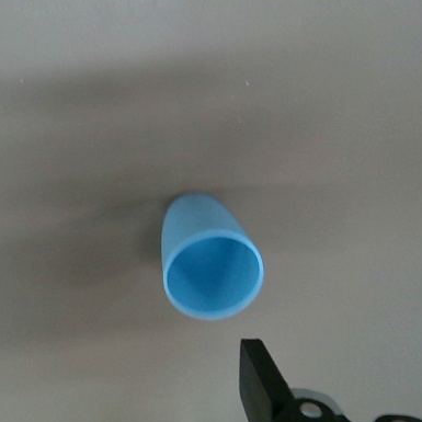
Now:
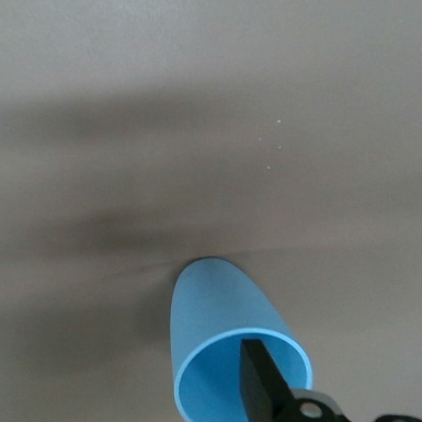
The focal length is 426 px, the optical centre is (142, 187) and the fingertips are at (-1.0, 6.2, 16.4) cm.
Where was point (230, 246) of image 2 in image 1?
[208, 183]
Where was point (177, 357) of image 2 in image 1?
[163, 253]
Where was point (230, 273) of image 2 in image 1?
[207, 201]
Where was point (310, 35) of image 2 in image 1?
[273, 14]
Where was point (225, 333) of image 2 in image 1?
[200, 238]
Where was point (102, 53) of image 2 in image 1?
[108, 29]
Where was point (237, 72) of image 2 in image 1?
[214, 45]
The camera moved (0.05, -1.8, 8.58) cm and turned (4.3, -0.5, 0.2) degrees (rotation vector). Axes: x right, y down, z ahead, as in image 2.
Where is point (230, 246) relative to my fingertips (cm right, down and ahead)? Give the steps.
Same point in image 1: (208, 183)
Lens distortion: small
With the camera's turn undone = (208, 183) rotated by (-4.3, 0.5, -0.2) degrees = (212, 215)
Parallax in y = 215 - 246 = -31 px
Pixels from centre = 215 - 187 = 28 px
Depth = (focal length * move down - pixels from centre * move ahead) / parallax = (426 * (-1.8) - 28 * 8.58) / (-31) = (-766.8 - 240.24) / (-31) = -1007.04 / (-31) = 32.5 cm
Right of the camera = (x - centre x) * depth / focal length = (230 - 142) * 32.5 / 426 = 6.7 cm
Down from the camera = (y - centre y) * depth / focal length = (246 - 187) * 32.5 / 426 = 4.5 cm
From the fingertips = (right, down, depth) - fingertips = (6.7, 4.5, 32.5) - (-1.0, 6.2, 16.4) = (7.7, -1.7, 16.1) cm
Between the fingers? no
